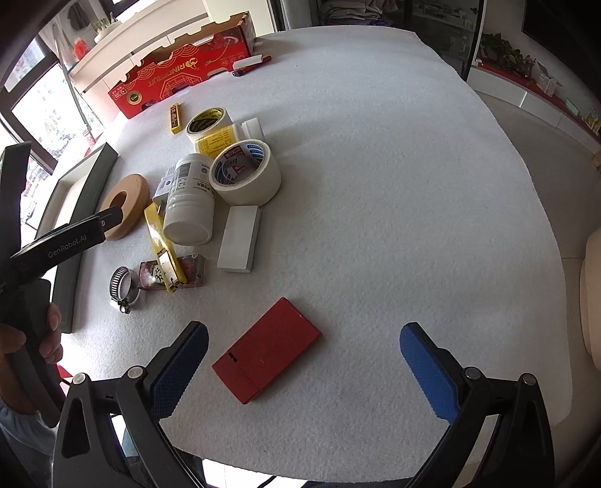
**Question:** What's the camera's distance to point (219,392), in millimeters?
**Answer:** approximately 132 millimeters

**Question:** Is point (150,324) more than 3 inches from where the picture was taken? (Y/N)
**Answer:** Y

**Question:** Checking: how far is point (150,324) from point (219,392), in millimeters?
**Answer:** approximately 82 millimeters

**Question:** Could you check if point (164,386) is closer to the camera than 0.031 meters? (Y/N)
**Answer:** N

